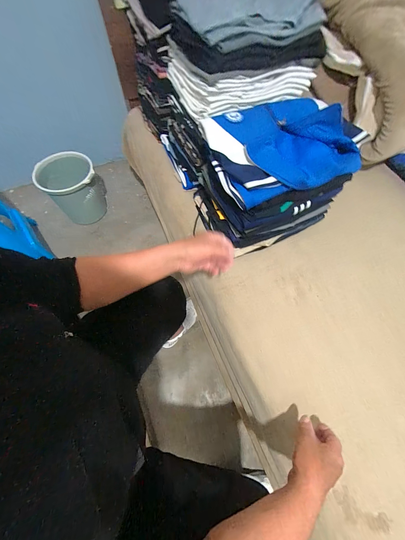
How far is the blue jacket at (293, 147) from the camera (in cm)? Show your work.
Edges: (217, 176), (364, 132)
Real size ≈ 35.7 cm
Apparent size = √((364 - 217)² + (176 - 132)²) = 153 px
Focal length ≈ 220 px
Distance from the camera = focal length · real size / apparent size = 220 · 35.7 / 153 = 51.3 cm
